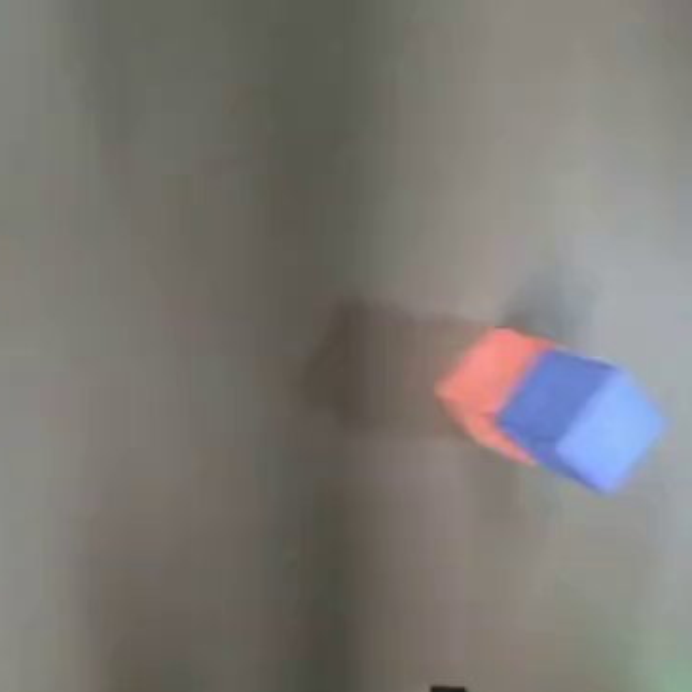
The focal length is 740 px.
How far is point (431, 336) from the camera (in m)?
0.50
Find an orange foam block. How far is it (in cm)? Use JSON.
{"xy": [476, 389], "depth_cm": 49.9}
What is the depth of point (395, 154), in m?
0.45
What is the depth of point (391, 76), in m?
0.43
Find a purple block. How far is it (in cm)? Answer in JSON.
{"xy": [579, 414], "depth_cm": 42.1}
